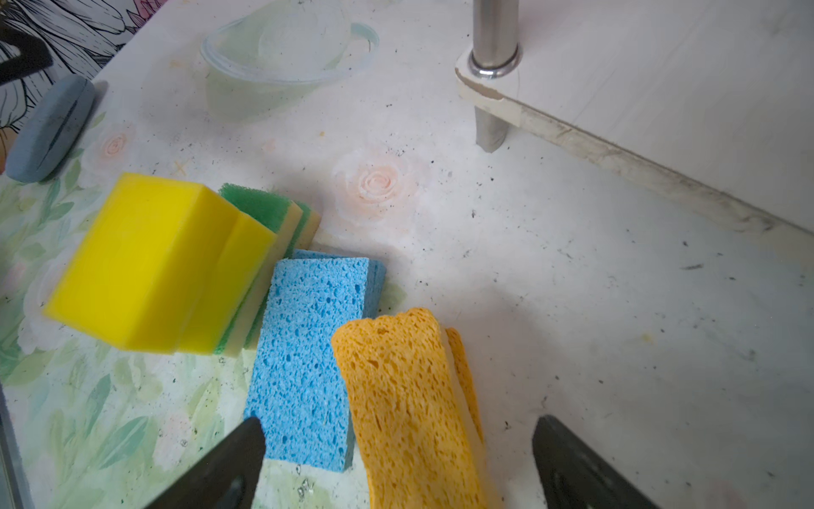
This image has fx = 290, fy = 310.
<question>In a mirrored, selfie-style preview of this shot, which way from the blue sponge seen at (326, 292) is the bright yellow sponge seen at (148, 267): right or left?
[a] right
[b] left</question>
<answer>a</answer>
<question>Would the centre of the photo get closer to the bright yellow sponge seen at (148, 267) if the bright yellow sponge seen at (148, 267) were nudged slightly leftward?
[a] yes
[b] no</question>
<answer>b</answer>
